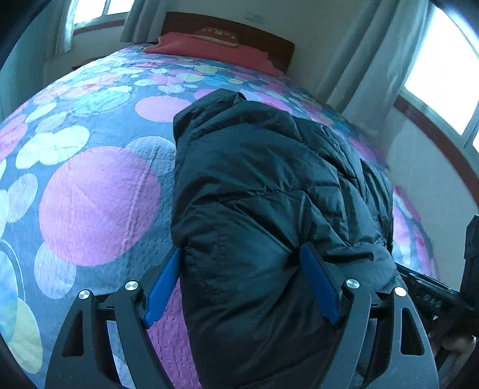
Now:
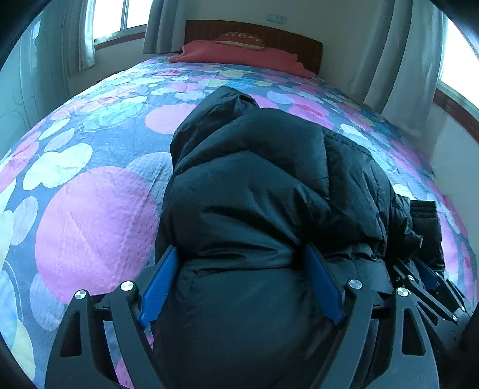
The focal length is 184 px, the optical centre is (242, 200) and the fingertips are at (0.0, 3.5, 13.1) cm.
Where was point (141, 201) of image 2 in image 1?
[144, 174]
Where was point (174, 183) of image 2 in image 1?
[187, 155]
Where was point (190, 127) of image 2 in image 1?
[199, 110]
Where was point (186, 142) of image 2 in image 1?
[193, 120]
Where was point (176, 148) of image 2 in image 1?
[181, 125]
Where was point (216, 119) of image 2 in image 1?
[221, 105]
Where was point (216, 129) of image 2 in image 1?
[221, 111]
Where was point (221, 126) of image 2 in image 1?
[225, 109]
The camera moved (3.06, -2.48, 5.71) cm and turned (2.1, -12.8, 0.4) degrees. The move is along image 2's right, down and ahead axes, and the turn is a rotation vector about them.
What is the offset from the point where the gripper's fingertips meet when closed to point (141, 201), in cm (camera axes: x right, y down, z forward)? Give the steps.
In image 1: (144, 174)
Lens distortion: large, but it mostly cancels out here
With the camera's turn undone = (144, 174) rotated by (-2.1, 12.8, -0.4) degrees = (192, 183)
Parallax in x = 192 - 141 = 51 px
Pixels from centre = 192 - 242 = -50 px
Depth = (focal length * move right - pixels from centre * move ahead) / parallax = (184 * 3.06 - (-50) * 5.71) / 51 = (563.04 - (-285.5)) / 51 = 848.54 / 51 = 16.6 cm
Right of the camera ≈ -10.2 cm
Down from the camera ≈ 0.0 cm
From the fingertips = (right, down, depth) - fingertips = (-10.2, 0.0, 16.6) - (0.0, 3.5, 13.1) = (-10.2, -3.5, 3.5) cm
Between the fingers? no
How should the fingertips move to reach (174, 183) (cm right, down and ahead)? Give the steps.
In image 1: (187, 155)
Lens distortion: small
With the camera's turn undone = (187, 155) rotated by (-2.1, 12.8, -0.4) degrees = (230, 164)
Parallax in x = 230 - 174 = 56 px
Pixels from centre = 230 - 242 = -12 px
Depth = (focal length * move right - pixels from centre * move ahead) / parallax = (184 * 3.06 - (-12) * 5.71) / 56 = (563.04 - (-68.52)) / 56 = 631.56 / 56 = 11.3 cm
Right of the camera ≈ -4.4 cm
Down from the camera ≈ -1.1 cm
From the fingertips = (right, down, depth) - fingertips = (-4.4, -1.1, 11.3) - (0.0, 3.5, 13.1) = (-4.4, -4.6, -1.8) cm
Between the fingers? no
